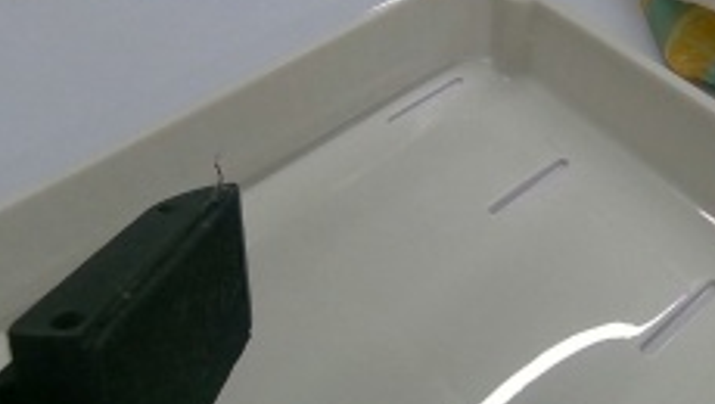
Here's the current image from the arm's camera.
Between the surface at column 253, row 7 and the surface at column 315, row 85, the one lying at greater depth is the surface at column 253, row 7.
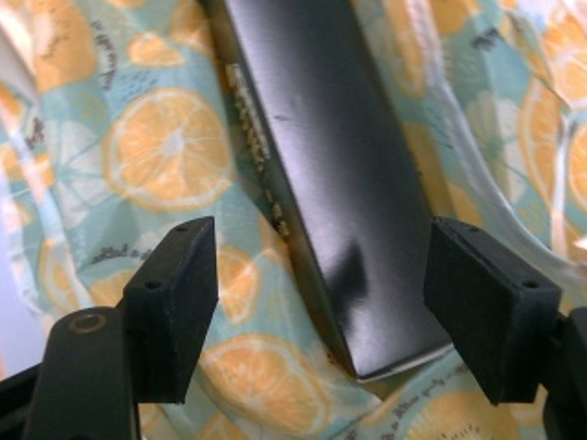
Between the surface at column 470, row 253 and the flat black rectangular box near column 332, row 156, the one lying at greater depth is the flat black rectangular box near column 332, row 156.
